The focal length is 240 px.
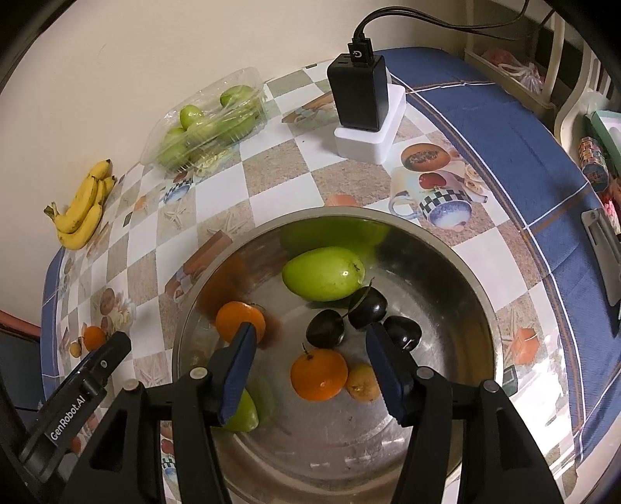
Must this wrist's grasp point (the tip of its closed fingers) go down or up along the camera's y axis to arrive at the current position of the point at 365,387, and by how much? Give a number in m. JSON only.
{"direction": "down", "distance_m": 0.037}

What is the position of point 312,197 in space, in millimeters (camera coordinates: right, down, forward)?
(3, -63, 211)

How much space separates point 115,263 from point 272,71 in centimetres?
40.0

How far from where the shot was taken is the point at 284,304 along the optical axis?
0.183 metres

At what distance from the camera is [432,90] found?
0.225 meters

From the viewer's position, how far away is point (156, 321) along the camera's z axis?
214 millimetres

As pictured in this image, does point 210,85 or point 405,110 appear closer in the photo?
point 405,110

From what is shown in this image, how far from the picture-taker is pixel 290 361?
0.553 ft

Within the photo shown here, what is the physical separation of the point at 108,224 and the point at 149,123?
201mm

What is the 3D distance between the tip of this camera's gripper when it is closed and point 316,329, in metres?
0.022

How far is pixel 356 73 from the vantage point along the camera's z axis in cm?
12.9

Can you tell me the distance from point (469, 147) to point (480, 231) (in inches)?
4.10

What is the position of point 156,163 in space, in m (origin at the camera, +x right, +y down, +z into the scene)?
(-0.210, -0.142, 0.255)

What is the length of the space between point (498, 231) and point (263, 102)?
29.5cm

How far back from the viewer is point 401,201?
187mm

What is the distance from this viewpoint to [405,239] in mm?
149

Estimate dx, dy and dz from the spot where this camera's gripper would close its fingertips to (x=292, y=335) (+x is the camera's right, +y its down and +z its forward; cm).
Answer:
(-1.4, 1.5, 4.5)

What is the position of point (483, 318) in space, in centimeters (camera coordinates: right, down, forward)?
(10.7, 3.2, 11.6)

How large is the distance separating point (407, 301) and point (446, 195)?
0.101m

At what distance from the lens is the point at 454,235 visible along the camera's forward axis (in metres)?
0.165

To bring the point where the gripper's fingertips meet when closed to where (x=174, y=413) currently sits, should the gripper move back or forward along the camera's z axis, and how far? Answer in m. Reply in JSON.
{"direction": "back", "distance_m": 0.078}

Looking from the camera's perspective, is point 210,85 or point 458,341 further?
point 210,85

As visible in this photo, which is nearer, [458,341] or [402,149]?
[458,341]

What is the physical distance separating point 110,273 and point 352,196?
34.9 centimetres

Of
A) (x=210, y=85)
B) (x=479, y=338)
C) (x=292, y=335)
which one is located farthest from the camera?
(x=210, y=85)

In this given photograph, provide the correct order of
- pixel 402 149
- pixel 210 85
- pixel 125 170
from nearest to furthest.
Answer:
1. pixel 402 149
2. pixel 210 85
3. pixel 125 170

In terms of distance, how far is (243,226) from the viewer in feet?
0.720
